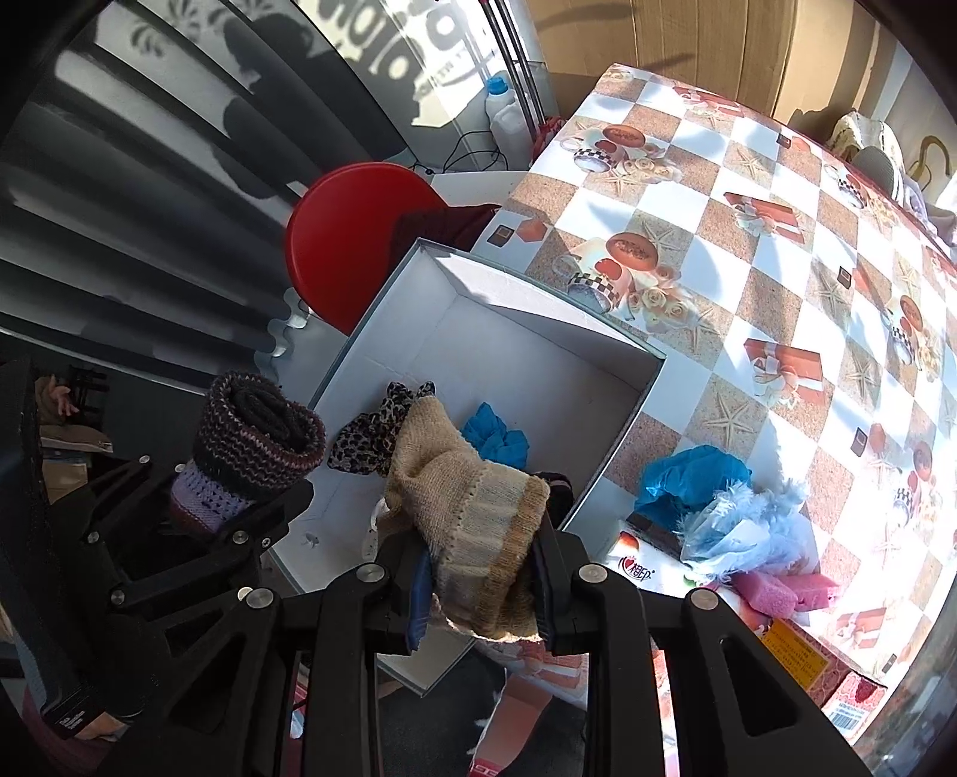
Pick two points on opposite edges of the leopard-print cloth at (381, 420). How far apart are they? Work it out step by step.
Actual span ≈ 8.9 cm
Edge pixels: (352, 472), (403, 385)
Span in pixels = sqrt((403 - 352)^2 + (472 - 385)^2) = 101 px
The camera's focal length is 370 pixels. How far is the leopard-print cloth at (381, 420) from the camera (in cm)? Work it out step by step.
Distance from the camera = focal length * actual span / span in pixels = 370 * 8.9 / 101 = 32.6 cm
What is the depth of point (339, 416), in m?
0.298
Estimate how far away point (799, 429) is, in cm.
24.0
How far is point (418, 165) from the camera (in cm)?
108.5
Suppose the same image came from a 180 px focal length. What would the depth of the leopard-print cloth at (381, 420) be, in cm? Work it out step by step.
Distance from the camera = focal length * actual span / span in pixels = 180 * 8.9 / 101 = 15.9 cm
